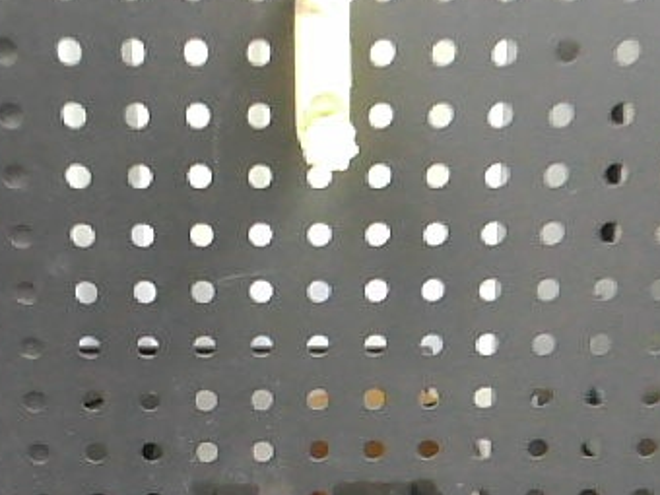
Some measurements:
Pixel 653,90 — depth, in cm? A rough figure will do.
approx. 26 cm
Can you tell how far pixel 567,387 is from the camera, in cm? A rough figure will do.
approx. 28 cm
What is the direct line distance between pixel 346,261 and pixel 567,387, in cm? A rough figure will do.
approx. 8 cm
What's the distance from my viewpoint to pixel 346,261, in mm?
approx. 269 mm
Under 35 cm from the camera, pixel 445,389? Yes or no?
yes
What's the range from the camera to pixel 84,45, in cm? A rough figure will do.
approx. 25 cm
